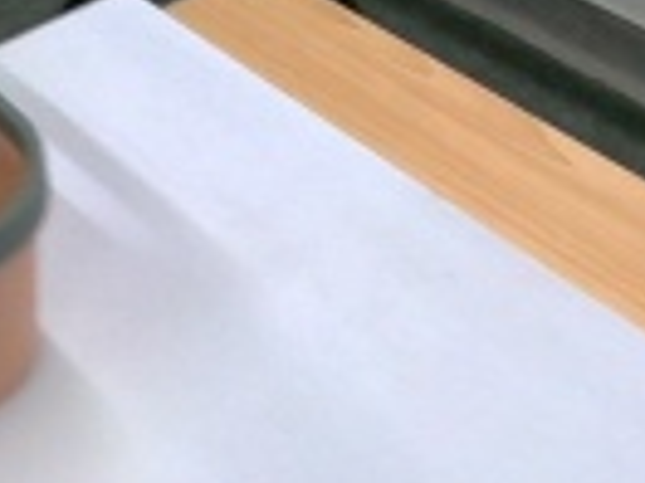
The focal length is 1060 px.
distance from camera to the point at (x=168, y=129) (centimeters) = 46
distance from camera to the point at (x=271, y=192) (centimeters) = 43
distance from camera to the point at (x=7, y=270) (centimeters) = 30
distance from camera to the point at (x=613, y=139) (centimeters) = 146
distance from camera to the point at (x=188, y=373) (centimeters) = 37
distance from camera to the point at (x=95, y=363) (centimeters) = 36
